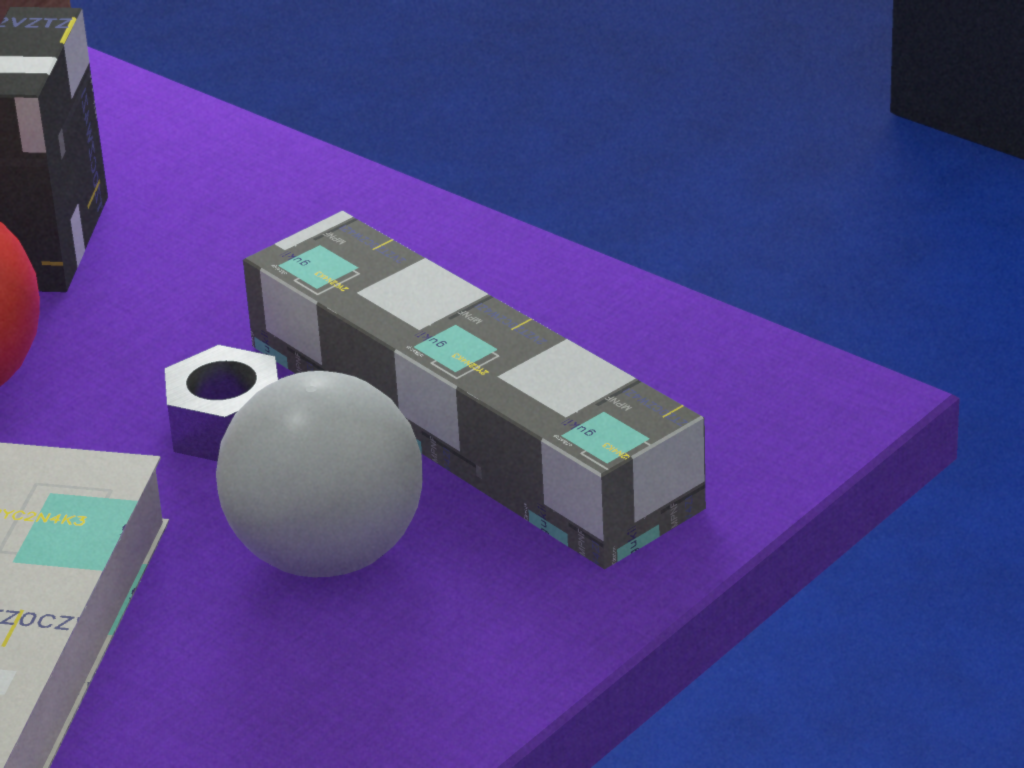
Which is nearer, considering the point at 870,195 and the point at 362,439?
the point at 362,439

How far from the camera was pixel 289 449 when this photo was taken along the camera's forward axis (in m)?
0.97

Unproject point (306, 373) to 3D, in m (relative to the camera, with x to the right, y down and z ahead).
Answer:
(-0.066, -0.003, 0.998)

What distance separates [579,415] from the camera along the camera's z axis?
1.01 metres

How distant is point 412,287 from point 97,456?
0.13 meters

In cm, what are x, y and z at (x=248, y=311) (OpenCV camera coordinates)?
(-9.5, -2.6, 111.8)

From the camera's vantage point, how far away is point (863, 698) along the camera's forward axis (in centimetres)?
205.3

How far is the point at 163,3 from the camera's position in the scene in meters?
2.92

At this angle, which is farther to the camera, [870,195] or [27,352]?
[870,195]

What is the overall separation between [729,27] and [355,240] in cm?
176.2

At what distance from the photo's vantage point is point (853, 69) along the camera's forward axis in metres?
2.76

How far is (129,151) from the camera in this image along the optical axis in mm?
1250

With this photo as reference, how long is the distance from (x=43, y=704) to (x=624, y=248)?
1.62m

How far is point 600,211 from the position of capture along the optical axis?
257.8 cm

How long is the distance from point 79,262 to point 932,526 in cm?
113.4

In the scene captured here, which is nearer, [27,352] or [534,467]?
[534,467]

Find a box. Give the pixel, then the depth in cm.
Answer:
(49, 140), 113.3 cm

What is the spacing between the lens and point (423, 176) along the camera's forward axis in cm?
263.8
